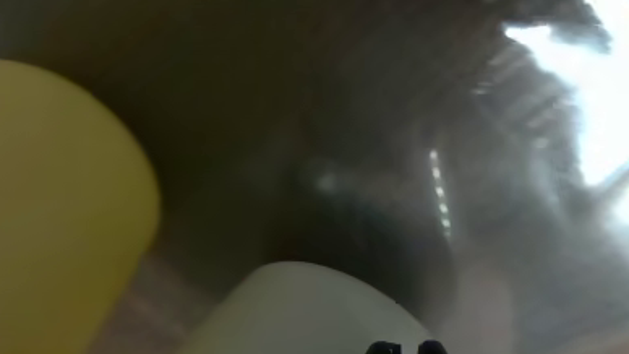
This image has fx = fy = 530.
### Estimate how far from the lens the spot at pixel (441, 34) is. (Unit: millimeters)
95 millimetres.

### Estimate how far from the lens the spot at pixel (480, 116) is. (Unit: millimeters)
102 millimetres.

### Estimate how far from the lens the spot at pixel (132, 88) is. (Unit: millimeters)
125 millimetres.

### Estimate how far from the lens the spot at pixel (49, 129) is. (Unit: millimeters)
114 millimetres.

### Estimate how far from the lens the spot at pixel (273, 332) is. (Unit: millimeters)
109 millimetres.

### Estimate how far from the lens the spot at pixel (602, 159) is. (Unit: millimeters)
98 millimetres.

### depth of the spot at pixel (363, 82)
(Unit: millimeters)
That's 106 millimetres.

